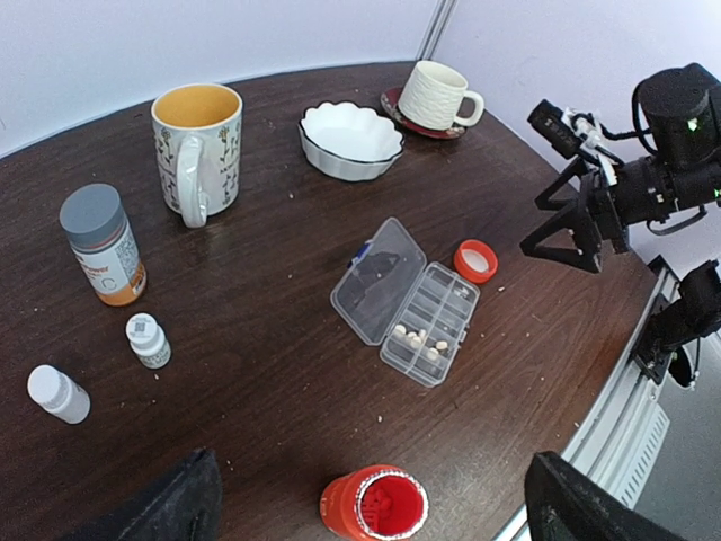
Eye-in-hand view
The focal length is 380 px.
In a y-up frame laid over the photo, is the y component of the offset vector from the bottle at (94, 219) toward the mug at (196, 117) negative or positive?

positive

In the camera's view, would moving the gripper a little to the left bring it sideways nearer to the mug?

yes

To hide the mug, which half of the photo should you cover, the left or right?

left

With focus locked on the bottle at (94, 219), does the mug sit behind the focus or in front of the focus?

behind the focus

